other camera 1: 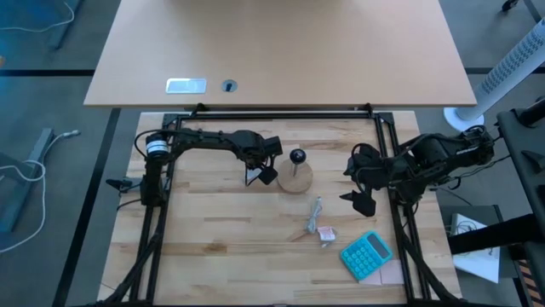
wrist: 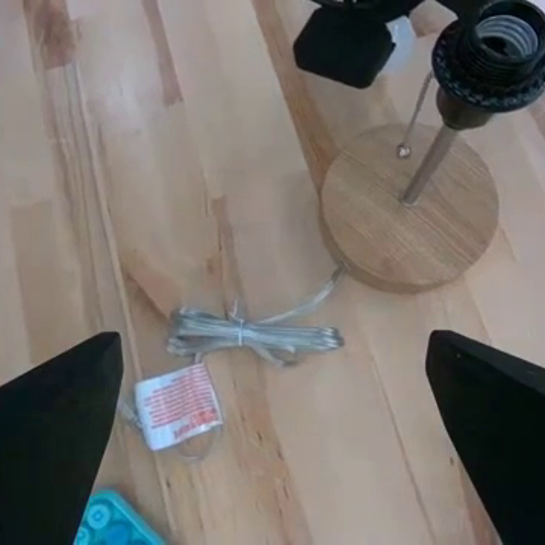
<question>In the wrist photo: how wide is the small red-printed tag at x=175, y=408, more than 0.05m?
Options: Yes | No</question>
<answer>Yes</answer>
